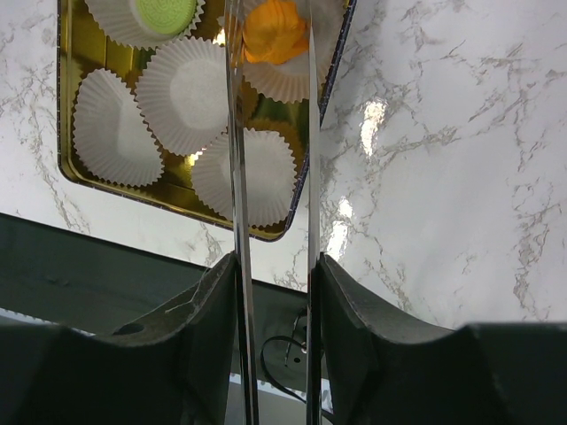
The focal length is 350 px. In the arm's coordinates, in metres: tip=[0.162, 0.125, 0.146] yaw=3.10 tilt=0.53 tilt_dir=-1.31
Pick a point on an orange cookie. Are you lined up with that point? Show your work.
Orange cookie: pixel (275, 31)
Where the gripper would land: (302, 196)
Offset right in the picture ≈ -0.013 m
Offset up in the picture ≈ 0.097 m
Picture right, in the arm's axes = (cos(yaw), sin(yaw)) = (cos(3.10), sin(3.10)) = (-0.999, 0.042)
Picture up, in the arm's axes = (-sin(yaw), cos(yaw)) = (-0.042, -0.999)
Move = offset right × picture right + offset up × picture up = -0.013 × (-0.999, 0.042) + 0.097 × (-0.042, -0.999) = (0.009, -0.097) m
Target = tip + move = (0.162, 0.125) + (0.009, -0.097) = (0.171, 0.028) m
Distance to move = √(0.009² + (-0.097)²) = 0.097 m
Lined up (within 0.02 m)? 0.097 ≥ 0.02, so no
